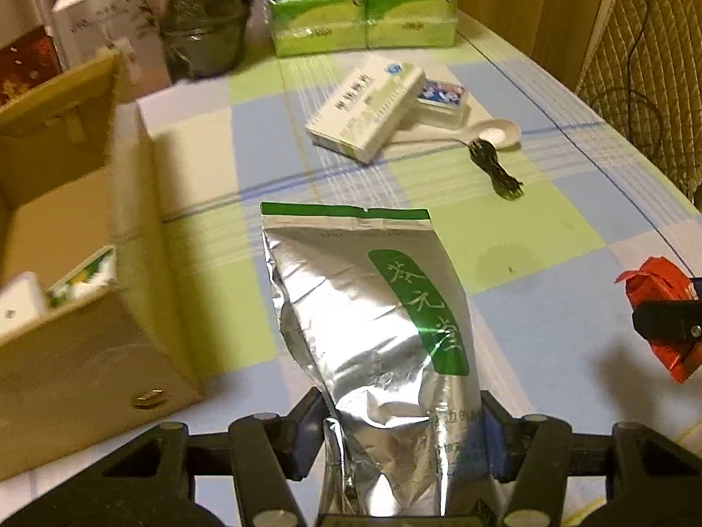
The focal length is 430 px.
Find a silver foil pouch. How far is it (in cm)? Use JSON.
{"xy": [370, 303], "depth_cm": 13.9}
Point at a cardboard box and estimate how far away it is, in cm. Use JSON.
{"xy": [53, 178], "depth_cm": 36.1}
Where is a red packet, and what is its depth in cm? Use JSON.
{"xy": [659, 279], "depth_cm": 17.4}
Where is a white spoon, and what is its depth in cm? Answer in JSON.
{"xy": [502, 133], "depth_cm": 43.5}
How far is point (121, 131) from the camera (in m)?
0.244
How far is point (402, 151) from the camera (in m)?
0.421
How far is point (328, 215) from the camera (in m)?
0.165
